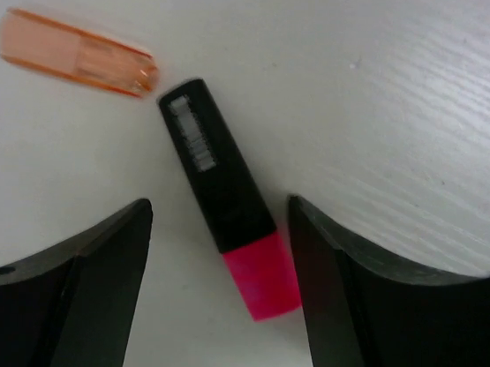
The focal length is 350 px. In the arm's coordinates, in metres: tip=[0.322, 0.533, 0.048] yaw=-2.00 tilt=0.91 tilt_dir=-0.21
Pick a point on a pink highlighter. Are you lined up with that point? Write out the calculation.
Pink highlighter: at (241, 224)
Spot straight below the gripper: (219, 205)
Offset right in the picture ≈ 0.010 m
Offset up in the picture ≈ -0.008 m
Picture right, in the arm's axes = (cos(yaw), sin(yaw)) = (cos(-2.00), sin(-2.00)) = (-0.416, -0.909)
Picture up, in the arm's axes = (-sin(yaw), cos(yaw)) = (0.909, -0.416)
Move = offset right * picture right + offset up * picture up = 0.010 * (-0.416, -0.909) + (-0.008) * (0.909, -0.416) = (-0.011, -0.006) m
New position = tip + move = (0.322, 0.533) + (-0.011, -0.006) = (0.311, 0.527) m
Length of the move = sqrt((-0.011)^2 + (-0.006)^2) = 0.013 m
Lined up (within 0.02 m)? 0.013 < 0.02, so yes
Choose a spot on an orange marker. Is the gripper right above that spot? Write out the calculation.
Orange marker: at (34, 42)
Spot straight below the gripper: (219, 205)
Offset right in the picture ≈ -0.089 m
Offset up in the picture ≈ 0.076 m
Picture right, in the arm's axes = (cos(yaw), sin(yaw)) = (cos(-2.00), sin(-2.00)) = (-0.416, -0.909)
Picture up, in the arm's axes = (-sin(yaw), cos(yaw)) = (0.909, -0.416)
Move = offset right * picture right + offset up * picture up = -0.089 * (-0.416, -0.909) + 0.076 * (0.909, -0.416) = (0.106, 0.049) m
New position = tip + move = (0.322, 0.533) + (0.106, 0.049) = (0.428, 0.582) m
Length of the move = sqrt(0.106^2 + 0.049^2) = 0.117 m
Lined up (within 0.02 m)? 0.117 >= 0.02, so no
